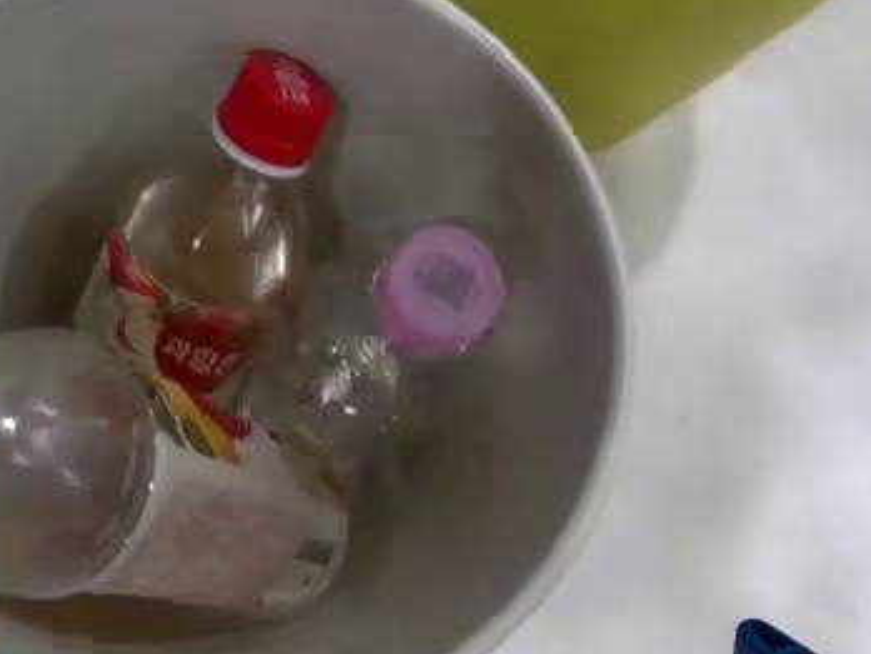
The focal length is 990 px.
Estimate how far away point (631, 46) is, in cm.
39.2
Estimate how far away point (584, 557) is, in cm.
48.5
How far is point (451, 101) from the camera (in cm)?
31.5
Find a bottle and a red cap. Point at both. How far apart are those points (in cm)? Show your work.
Bottle: pixel (191, 279), depth: about 32.7 cm
Red cap: pixel (274, 111), depth: about 30.5 cm
Gap in the image plane: about 5.8 cm
Depth gap = 32.7 - 30.5 = 2.2 cm
Distance = sqrt(gap in the image plane^2 + depth gap^2) = sqrt(5.8^2 + 2.2^2) = 6.2 cm
